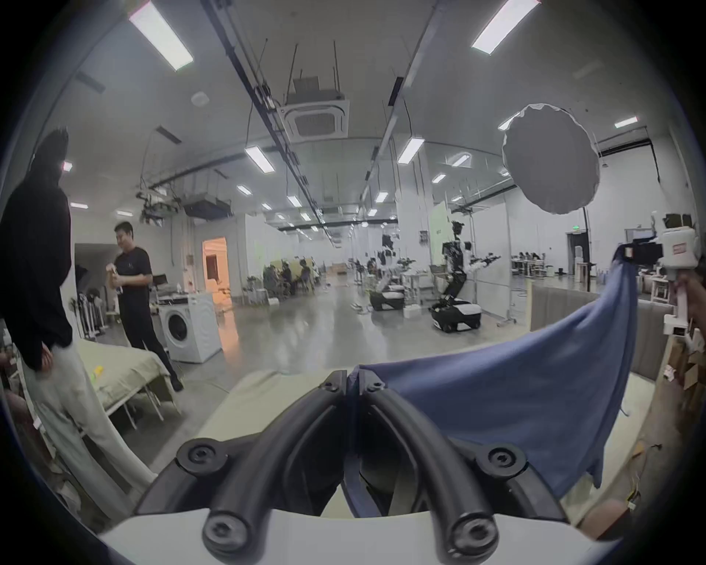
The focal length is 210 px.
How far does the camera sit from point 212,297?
247.7 cm

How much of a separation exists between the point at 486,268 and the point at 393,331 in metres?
1.94

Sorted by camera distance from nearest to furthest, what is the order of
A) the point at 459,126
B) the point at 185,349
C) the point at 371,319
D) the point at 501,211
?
the point at 185,349
the point at 501,211
the point at 371,319
the point at 459,126

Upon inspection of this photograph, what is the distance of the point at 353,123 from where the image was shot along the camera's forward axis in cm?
504.4

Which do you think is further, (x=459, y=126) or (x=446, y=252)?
(x=459, y=126)

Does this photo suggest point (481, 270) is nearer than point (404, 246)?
Yes

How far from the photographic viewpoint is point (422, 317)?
358.1 centimetres

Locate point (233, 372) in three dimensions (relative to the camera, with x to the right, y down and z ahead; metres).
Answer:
(-1.314, 0.975, 1.931)

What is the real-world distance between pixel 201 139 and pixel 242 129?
1.40 metres

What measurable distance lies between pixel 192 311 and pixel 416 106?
6.70 metres

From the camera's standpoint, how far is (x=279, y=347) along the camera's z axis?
2.72 metres

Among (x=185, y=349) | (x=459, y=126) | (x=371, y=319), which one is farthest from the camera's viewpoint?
(x=459, y=126)

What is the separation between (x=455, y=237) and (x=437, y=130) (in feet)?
16.77

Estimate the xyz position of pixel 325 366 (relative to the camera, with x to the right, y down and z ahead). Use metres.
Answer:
(-0.288, 0.888, 2.104)

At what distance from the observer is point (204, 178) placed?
5.77m

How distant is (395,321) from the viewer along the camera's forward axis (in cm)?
353.4

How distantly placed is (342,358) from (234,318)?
11.559 ft

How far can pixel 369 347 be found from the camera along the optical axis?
8.357 ft

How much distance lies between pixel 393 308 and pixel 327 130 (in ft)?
12.00

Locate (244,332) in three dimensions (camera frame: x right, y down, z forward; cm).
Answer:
(-196.0, 88.6, 338.5)

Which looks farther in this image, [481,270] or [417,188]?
[417,188]

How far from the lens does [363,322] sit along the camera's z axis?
364.4 centimetres

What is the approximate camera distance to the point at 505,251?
2534 millimetres
